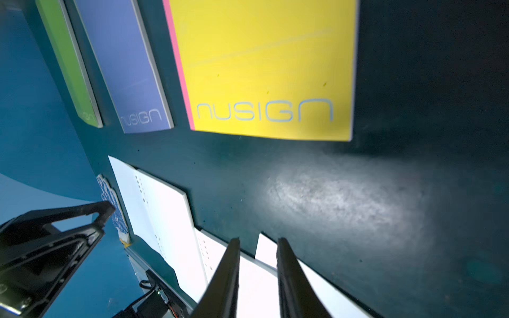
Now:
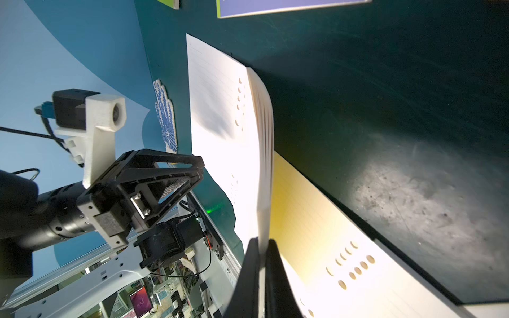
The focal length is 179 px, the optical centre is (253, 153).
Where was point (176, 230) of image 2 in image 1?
[137, 314]
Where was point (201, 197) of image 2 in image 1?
[156, 267]
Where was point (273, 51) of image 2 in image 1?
[154, 150]
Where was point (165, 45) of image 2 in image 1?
[100, 149]
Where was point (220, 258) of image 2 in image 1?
out of view
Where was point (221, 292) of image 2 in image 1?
out of view
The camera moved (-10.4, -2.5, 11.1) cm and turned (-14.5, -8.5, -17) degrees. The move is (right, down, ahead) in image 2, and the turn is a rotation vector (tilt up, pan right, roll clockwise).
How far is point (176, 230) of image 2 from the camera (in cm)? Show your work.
Same point in image 1: (137, 314)
Lens distortion: small, but non-square pixels can throw off triangulation
Depth by eye ≈ 45.2 cm
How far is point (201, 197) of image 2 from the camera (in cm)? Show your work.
Same point in image 1: (156, 267)
Lens distortion: small, but non-square pixels can throw off triangulation
Depth by eye ≈ 44.6 cm
